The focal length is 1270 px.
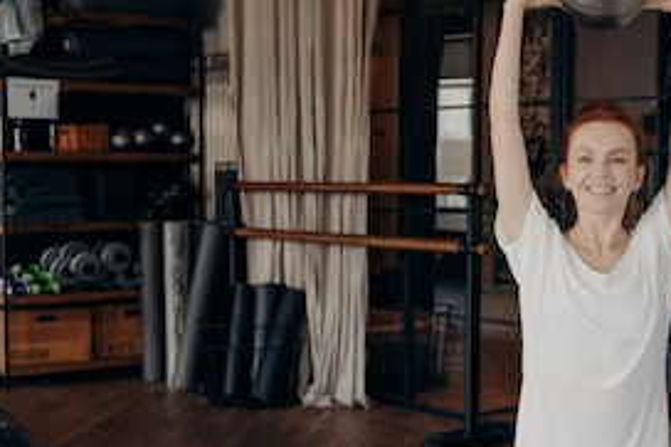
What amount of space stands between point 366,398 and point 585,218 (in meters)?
3.82

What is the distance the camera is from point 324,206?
638cm

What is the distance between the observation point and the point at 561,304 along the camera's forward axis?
249 cm

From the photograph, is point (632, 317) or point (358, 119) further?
point (358, 119)

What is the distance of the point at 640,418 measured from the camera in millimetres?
2460

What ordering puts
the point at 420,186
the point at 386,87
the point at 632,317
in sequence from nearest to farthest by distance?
the point at 632,317, the point at 420,186, the point at 386,87

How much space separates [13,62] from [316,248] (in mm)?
1940

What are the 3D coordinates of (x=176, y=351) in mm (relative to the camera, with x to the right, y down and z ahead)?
(-857, 692, 6847)

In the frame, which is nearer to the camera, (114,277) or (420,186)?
(420,186)

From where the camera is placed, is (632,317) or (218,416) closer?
(632,317)

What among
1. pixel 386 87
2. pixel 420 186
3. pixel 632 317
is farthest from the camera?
pixel 386 87

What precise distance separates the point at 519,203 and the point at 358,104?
3.78m

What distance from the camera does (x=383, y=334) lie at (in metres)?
6.51

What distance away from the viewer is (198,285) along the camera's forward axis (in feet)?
21.9

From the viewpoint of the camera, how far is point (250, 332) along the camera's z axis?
636cm

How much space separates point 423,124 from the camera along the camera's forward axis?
6396mm

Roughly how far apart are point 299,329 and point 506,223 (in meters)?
3.87

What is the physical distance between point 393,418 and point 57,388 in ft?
6.40

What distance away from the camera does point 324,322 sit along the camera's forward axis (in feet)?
20.9

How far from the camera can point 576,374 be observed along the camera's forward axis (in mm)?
2457

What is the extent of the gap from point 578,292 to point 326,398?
12.9 ft

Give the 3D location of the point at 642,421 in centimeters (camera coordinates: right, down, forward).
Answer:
(60, 39, 246)

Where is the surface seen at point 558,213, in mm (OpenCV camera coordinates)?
(1025, -45, 5820)
